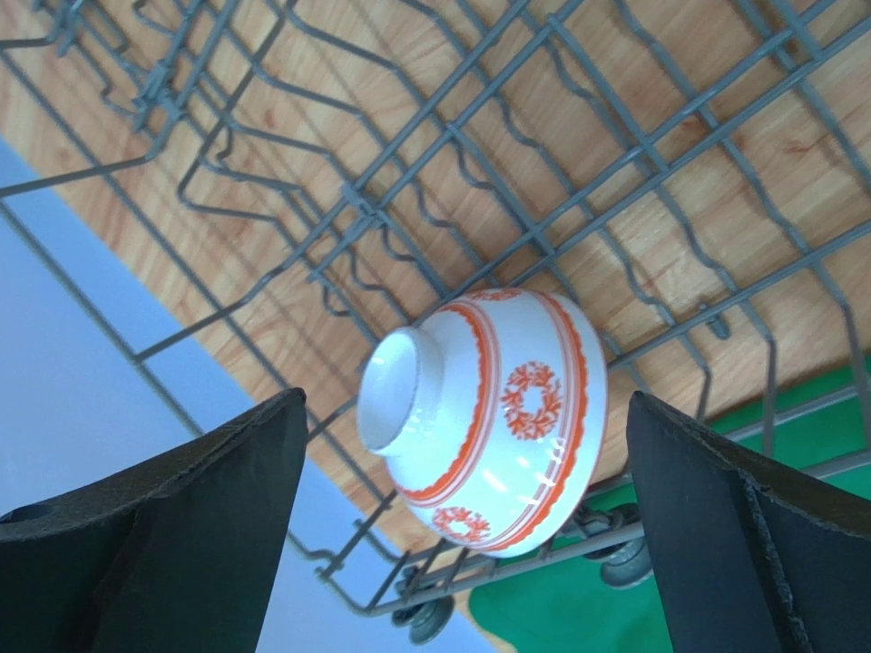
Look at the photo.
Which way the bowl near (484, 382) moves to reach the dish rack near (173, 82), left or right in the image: left.
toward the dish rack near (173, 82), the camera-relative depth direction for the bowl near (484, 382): farther
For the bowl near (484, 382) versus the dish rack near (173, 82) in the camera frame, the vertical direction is down.
